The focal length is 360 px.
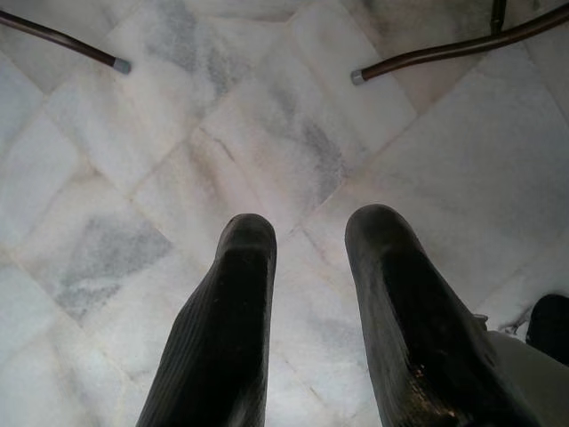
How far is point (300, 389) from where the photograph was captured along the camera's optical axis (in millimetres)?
668

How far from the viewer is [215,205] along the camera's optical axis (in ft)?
2.274

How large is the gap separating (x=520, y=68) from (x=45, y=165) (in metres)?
0.921

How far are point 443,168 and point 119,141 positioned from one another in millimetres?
615

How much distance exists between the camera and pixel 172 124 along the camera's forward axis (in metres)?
0.706

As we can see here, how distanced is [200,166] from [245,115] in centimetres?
13.0

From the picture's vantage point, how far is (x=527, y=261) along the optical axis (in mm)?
634

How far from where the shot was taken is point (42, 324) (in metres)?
0.730

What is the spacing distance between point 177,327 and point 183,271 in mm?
652

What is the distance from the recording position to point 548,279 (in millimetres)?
630

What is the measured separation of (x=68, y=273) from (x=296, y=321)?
1.514 feet

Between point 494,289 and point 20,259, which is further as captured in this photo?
point 20,259

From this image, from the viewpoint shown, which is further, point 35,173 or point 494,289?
point 35,173

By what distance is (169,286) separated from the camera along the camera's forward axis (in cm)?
70.1

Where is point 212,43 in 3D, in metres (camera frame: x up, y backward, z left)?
(0.330, -0.709, 0.142)

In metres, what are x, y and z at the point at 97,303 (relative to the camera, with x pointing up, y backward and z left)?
(-0.179, -0.718, 0.371)

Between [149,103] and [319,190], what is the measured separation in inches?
14.66

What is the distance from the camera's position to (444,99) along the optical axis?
2.158ft

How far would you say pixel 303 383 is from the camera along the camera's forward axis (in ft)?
2.190

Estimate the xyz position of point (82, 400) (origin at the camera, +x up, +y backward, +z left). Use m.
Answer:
(-0.370, -0.717, 0.400)
